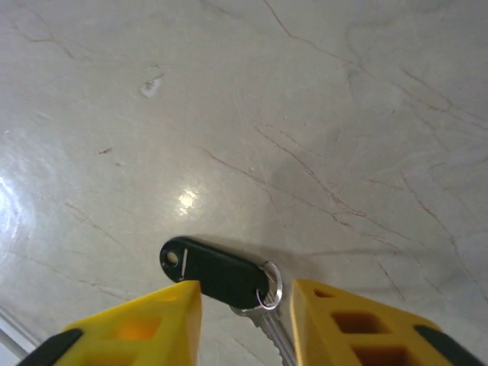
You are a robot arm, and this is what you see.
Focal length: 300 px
[request] How far is it from the fingertips to the small black-headed silver key near (217,273) in mm? Digits only.
[reply] 32
